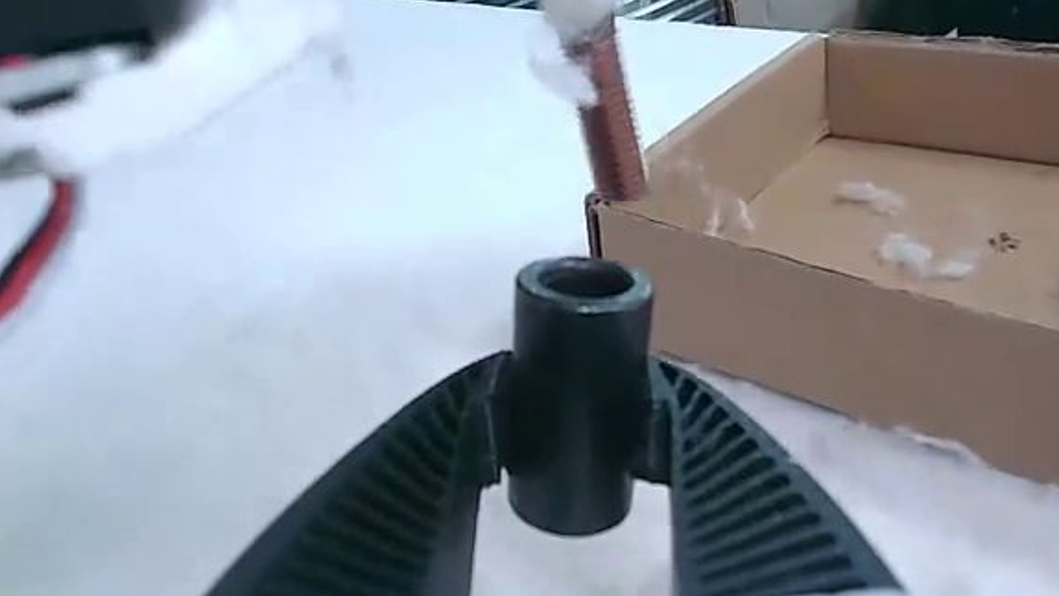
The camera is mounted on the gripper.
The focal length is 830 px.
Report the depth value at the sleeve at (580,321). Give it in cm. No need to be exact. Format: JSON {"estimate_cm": 12}
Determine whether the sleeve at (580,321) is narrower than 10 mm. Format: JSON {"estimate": false}
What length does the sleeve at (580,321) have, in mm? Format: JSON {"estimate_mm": 43}
